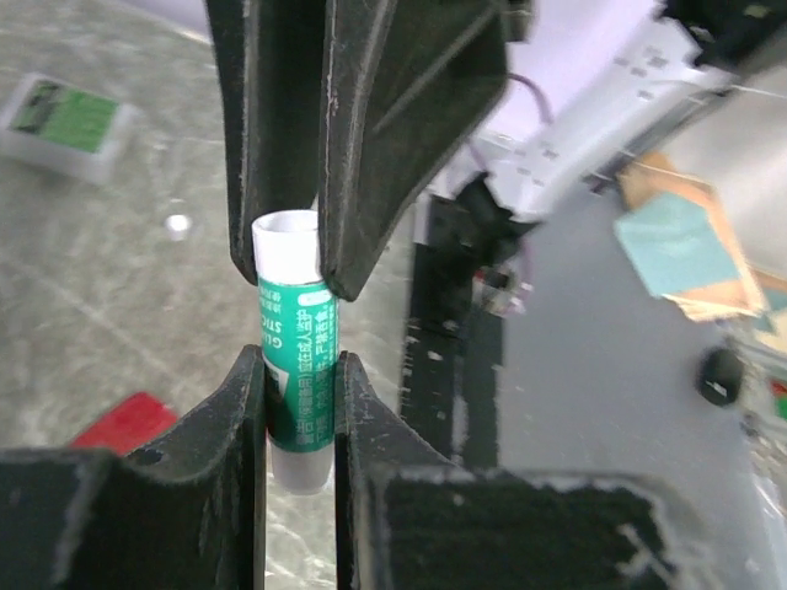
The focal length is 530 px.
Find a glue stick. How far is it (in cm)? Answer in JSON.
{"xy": [300, 332], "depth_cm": 12.4}
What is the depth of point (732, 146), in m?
0.997
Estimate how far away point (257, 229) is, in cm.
11.9
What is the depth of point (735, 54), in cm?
37.2
